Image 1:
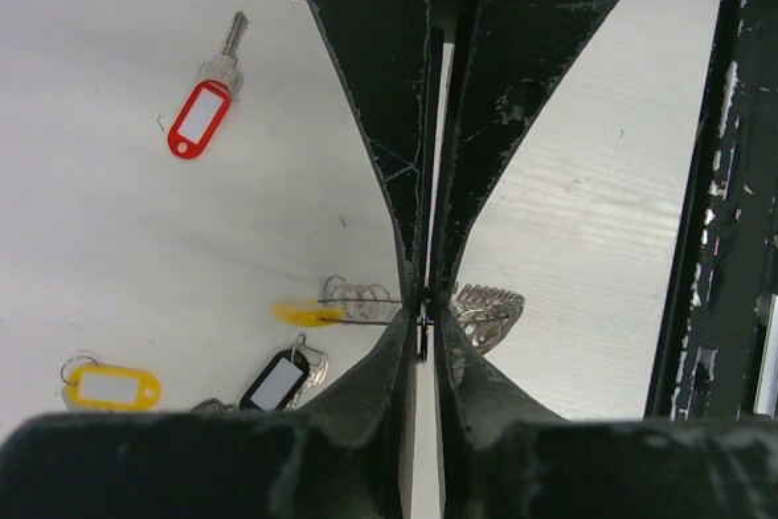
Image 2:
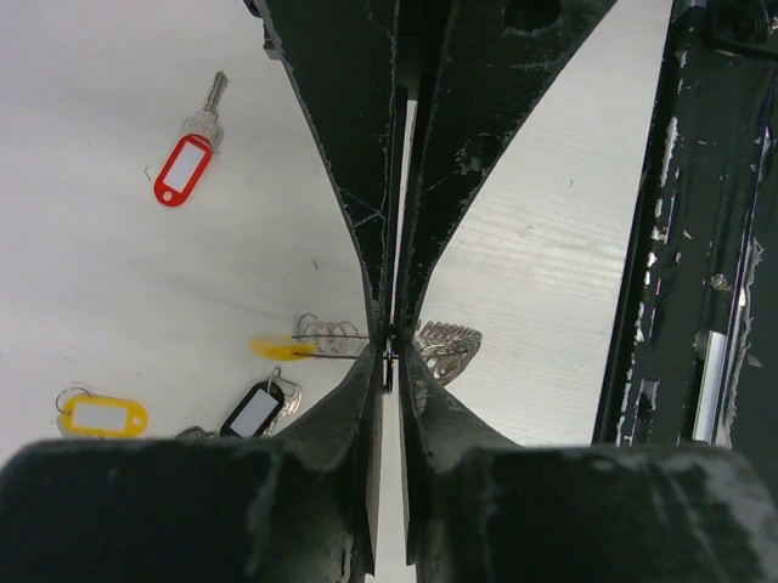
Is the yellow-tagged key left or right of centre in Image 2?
left

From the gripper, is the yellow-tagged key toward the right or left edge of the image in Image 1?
left

